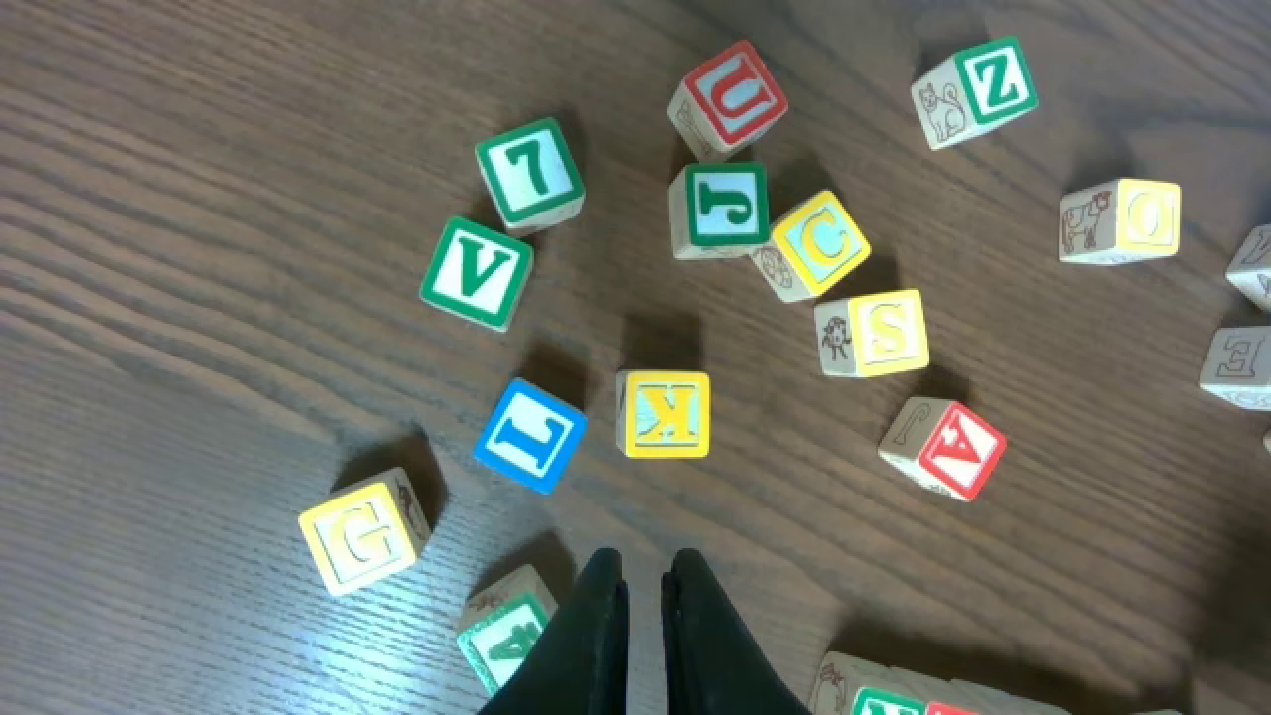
Query: If the block at (x=729, y=106) is struck on the side facing away from the green-framed cube at (x=483, y=261), which way does it get knocked from the camera's view, left or right?
Result: Left.
Query: Moving the center of a region of interest from the block at (x=729, y=106) over to the green-framed cube at (x=483, y=261), is the horizontal move to the right or left?
Result: Left.
Query: Using the usual image convention with the origin at the top-left corner, which has a greater row index: the yellow cube at (x=664, y=398) or the green-framed cube at (x=483, y=261)?
Result: The yellow cube.
